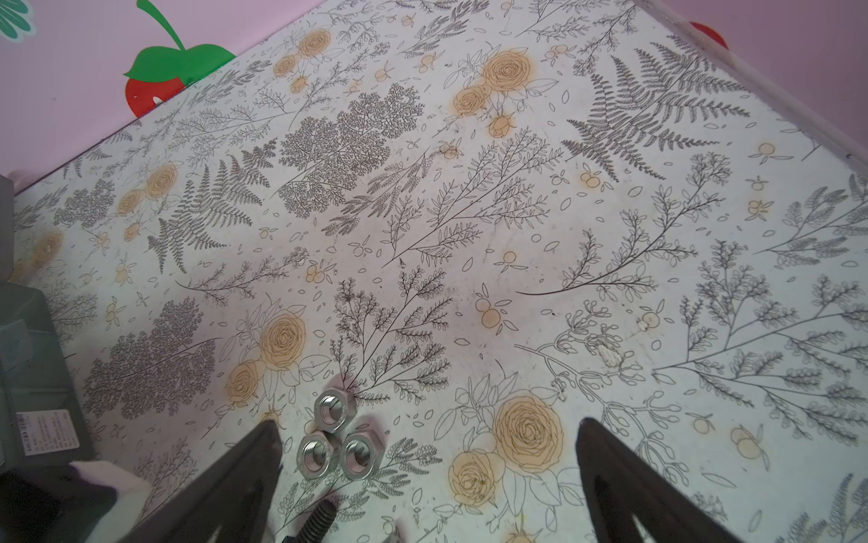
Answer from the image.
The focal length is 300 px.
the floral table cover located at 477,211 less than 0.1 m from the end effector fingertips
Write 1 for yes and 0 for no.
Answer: 0
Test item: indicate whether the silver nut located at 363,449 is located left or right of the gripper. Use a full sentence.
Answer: Relative to the gripper, the silver nut located at 363,449 is on the left.
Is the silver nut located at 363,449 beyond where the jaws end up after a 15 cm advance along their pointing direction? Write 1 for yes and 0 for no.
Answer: 0
